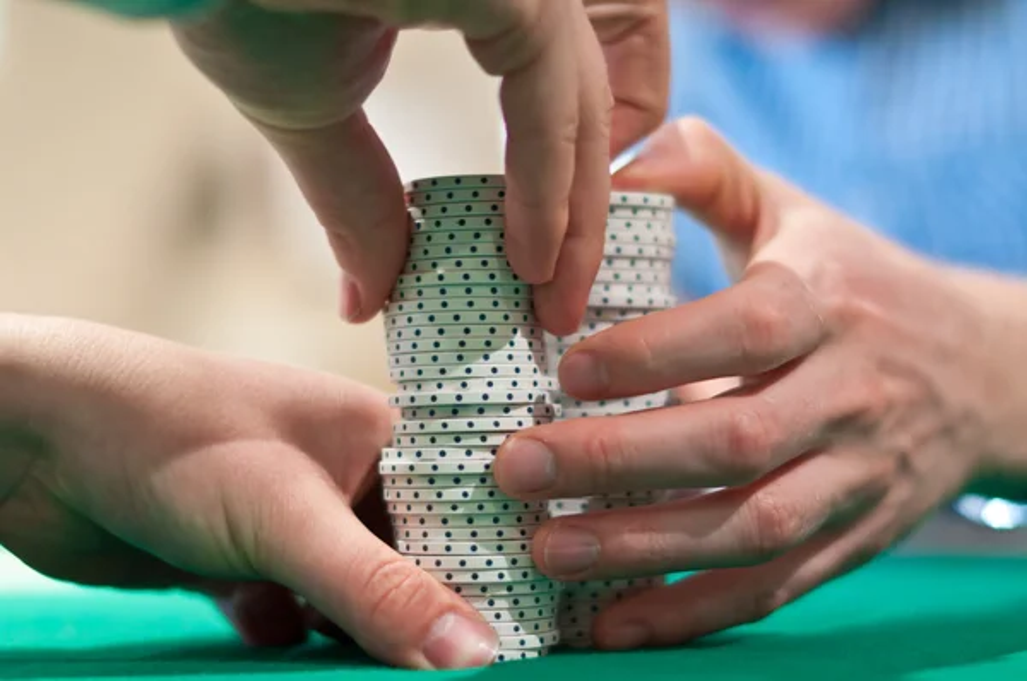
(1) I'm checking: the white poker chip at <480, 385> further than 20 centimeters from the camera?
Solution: Yes
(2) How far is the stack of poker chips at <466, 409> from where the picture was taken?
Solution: Approximately 43.1 centimeters
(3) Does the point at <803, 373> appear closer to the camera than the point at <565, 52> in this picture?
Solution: No
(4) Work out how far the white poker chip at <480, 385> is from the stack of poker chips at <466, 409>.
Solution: Approximately 0.7 centimeters
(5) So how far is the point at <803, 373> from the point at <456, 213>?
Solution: Approximately 10.3 centimeters
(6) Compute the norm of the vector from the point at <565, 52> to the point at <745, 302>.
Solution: Approximately 9.1 centimeters
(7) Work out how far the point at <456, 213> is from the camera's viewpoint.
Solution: Approximately 43.9 centimeters
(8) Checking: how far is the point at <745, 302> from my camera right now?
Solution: Approximately 44.8 centimeters
